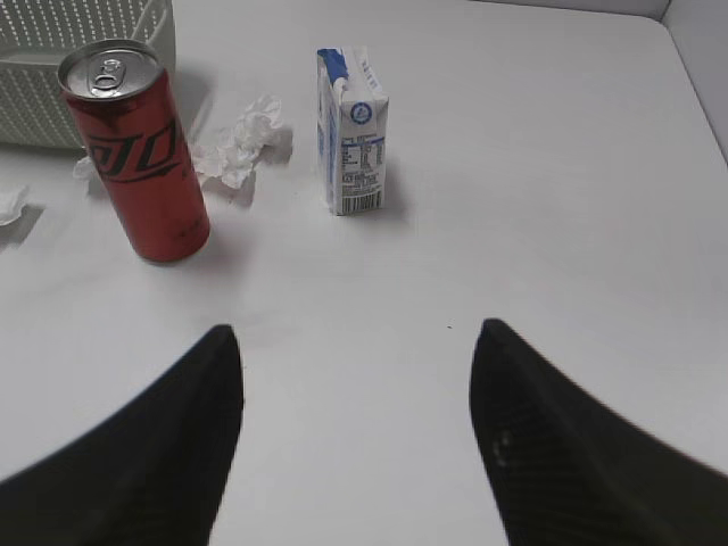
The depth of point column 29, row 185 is 41.4 centimetres.
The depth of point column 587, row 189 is 45.2 centimetres.
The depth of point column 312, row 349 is 35.4 centimetres.
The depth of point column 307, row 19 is 60.3 centimetres.
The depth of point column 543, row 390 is 9.0 centimetres.
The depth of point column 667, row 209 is 43.9 centimetres.
